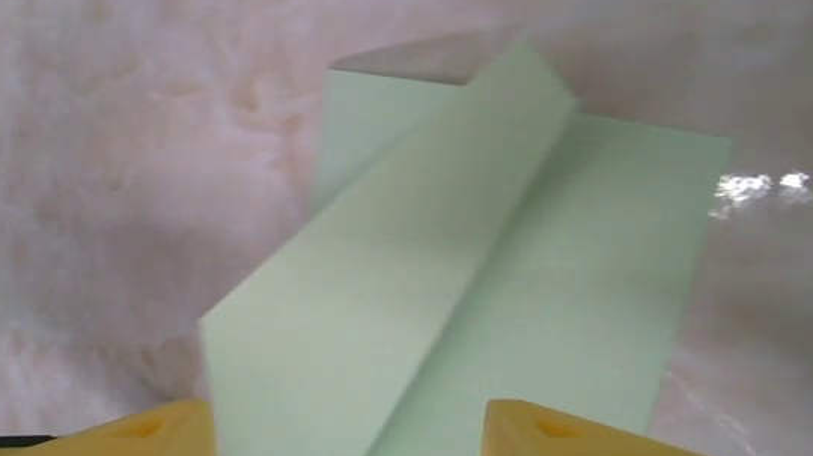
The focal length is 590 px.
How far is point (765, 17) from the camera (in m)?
0.096
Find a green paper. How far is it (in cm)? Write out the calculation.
Position in the image: (565, 325)
Endpoints: (456, 311), (644, 426)
Size in pixels = √((644 − 456)² + (426 − 311)²) = 220 px
Actual size ≈ 4.4 cm
Distance from the camera = focal length × actual size ÷ size in pixels = 590 × 4.4 ÷ 220 = 11.8 cm
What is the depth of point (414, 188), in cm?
14.0
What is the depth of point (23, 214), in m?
0.294
